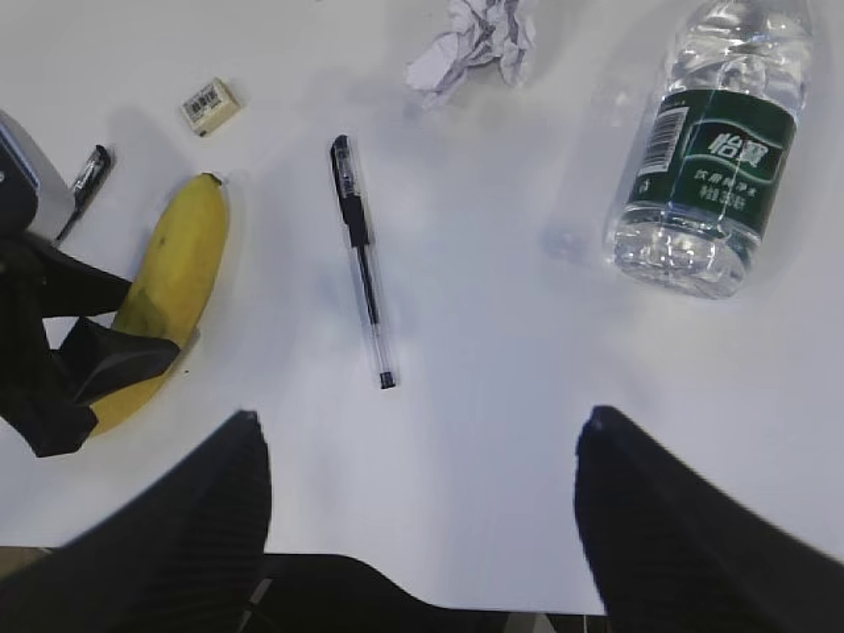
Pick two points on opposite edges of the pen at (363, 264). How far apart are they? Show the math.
Real size ≈ 14.8 cm
Opposite edges: (337, 139), (390, 387)
Apparent size = √((390 − 337)² + (387 − 139)²) = 254 px
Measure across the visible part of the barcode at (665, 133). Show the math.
Real size ≈ 3.1 cm
Opposite edges: (652, 173), (674, 109)
Apparent size = √((674 − 652)² + (173 − 109)²) = 68 px
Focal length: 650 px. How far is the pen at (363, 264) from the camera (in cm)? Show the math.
Distance = focal length × real size ÷ apparent size = 650 × 14.8 ÷ 254 = 37.9 cm
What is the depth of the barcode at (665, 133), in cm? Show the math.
Distance = focal length × real size ÷ apparent size = 650 × 3.1 ÷ 68 = 29.6 cm
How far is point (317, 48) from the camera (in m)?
0.405
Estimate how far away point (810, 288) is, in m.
0.314
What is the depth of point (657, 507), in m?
0.084
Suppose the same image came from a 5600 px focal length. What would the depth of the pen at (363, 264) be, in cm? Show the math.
Distance = focal length × real size ÷ apparent size = 5600 × 14.8 ÷ 254 = 326.3 cm
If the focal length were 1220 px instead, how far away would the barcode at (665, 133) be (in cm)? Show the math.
Distance = focal length × real size ÷ apparent size = 1220 × 3.1 ÷ 68 = 55.6 cm
